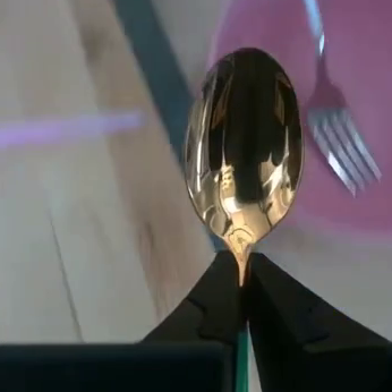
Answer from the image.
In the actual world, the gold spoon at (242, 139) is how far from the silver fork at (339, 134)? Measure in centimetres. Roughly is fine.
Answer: 14 cm
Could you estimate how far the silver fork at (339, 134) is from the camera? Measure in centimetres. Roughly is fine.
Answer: 22 cm
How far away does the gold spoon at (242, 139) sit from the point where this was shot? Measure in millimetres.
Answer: 104 mm
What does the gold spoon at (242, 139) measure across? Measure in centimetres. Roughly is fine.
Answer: 3 cm
